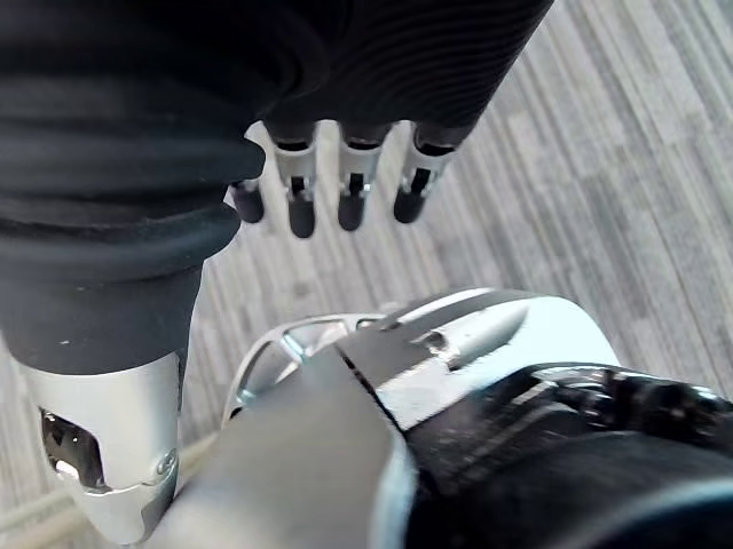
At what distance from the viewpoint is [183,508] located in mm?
84

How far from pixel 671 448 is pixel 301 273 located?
0.613 meters

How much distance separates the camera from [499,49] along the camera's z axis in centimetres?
6.3

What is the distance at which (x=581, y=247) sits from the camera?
530mm

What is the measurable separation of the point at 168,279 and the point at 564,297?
1.918 feet

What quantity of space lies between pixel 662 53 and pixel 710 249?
326 millimetres

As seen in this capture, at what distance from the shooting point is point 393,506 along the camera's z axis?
0.199 feet

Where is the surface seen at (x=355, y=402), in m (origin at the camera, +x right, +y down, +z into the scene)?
(0.000, 0.030, 0.091)

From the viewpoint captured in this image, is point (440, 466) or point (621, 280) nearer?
point (440, 466)

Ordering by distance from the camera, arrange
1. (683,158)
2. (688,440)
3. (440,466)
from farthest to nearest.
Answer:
(683,158) > (440,466) > (688,440)

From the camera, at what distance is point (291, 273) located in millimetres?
644

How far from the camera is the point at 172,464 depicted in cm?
9.3

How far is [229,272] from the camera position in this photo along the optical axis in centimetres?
67.7

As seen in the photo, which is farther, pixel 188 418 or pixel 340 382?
pixel 188 418

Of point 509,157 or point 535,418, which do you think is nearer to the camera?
point 535,418

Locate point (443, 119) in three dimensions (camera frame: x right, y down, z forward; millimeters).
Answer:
(25, -48, 98)

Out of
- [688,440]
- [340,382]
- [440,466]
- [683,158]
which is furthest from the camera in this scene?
[683,158]

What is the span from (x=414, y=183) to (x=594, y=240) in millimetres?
490

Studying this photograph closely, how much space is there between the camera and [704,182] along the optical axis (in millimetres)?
500

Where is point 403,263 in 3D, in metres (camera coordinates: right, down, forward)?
(0.081, -0.042, 0.595)

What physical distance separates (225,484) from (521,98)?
27.28 inches

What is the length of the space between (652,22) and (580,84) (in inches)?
6.16

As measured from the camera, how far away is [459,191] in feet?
1.926
